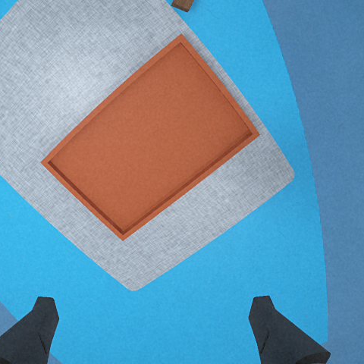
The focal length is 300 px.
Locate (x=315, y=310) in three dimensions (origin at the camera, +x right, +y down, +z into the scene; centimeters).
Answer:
(31.4, 29.4, 60.3)

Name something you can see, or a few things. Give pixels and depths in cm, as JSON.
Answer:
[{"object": "tray", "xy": [151, 139], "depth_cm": 40.9}]

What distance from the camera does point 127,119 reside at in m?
0.39

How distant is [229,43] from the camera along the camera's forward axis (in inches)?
14.58

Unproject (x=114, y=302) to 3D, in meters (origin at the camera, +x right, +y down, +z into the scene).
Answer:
(-0.126, 0.231, 0.528)

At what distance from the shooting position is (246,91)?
399 millimetres

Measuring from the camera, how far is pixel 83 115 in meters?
0.39

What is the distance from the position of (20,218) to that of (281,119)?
440mm

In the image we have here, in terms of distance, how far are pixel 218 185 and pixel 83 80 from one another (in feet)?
0.81

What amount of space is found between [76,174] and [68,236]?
0.11 meters

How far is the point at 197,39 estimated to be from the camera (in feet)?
1.19

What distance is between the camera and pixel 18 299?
0.51 metres

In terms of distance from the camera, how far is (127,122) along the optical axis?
396 mm

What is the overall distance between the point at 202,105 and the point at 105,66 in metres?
0.14

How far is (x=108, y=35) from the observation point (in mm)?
349
